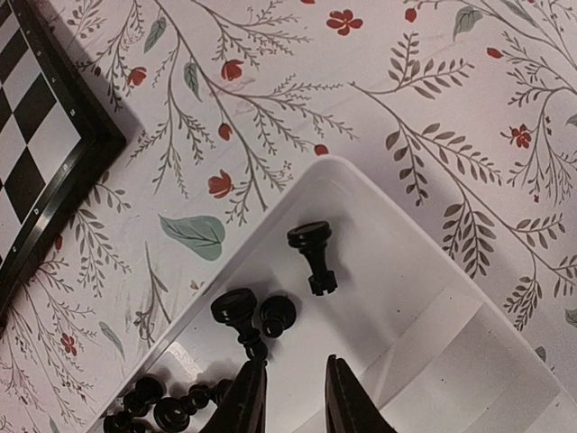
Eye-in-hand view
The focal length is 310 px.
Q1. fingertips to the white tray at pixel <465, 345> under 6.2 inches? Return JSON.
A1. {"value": true}

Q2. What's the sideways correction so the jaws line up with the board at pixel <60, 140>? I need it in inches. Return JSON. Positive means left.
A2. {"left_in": 4.6}

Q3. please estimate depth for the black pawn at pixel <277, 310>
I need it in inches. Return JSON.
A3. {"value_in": 4.9}

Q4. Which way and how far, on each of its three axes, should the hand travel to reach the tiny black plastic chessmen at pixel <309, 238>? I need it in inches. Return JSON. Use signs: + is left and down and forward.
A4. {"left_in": -0.2, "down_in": -1.2, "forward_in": 1.5}

